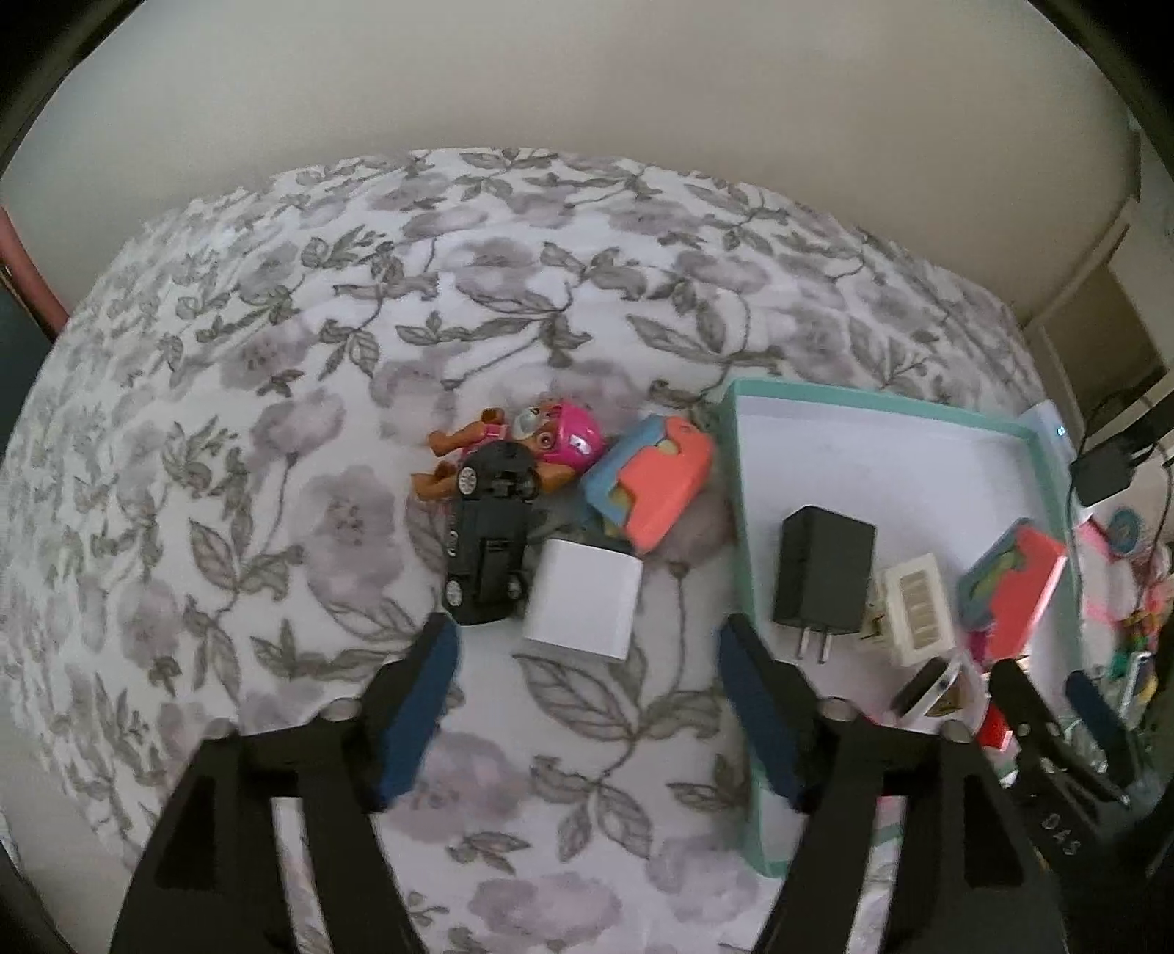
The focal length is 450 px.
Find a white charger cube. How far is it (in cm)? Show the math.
Pixel: (584, 610)
Edges: (531, 584), (637, 606)
Size in the image = sqrt((637 - 531)^2 + (606 - 584)^2) = 108 px
Physical size: about 4.3 cm
Distance = focal length * physical size / size in the image = 450 * 4.3 / 108 = 17.9 cm
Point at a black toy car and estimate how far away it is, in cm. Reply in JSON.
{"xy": [489, 544], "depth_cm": 17.0}
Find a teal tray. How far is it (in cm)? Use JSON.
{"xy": [742, 514], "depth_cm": 18.3}
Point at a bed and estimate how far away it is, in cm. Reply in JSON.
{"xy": [294, 441], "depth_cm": 21.6}
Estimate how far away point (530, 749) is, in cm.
17.2
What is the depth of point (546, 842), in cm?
15.6
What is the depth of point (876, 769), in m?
0.053
